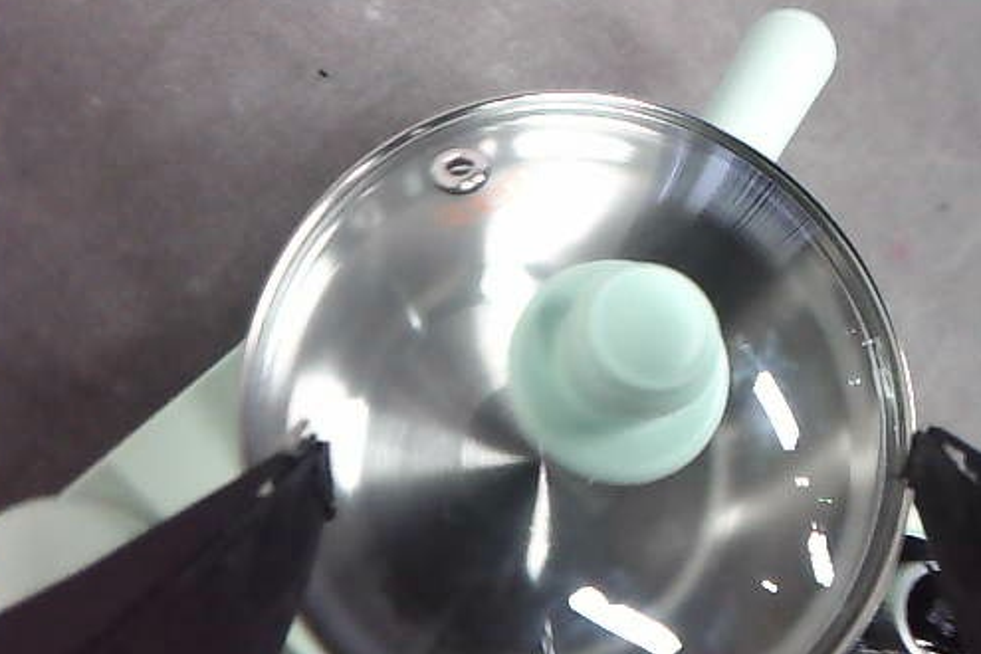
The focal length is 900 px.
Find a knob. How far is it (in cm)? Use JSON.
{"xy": [619, 369], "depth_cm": 17.1}
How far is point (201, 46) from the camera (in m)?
0.38
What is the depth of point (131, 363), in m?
0.32
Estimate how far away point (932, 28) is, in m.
0.49
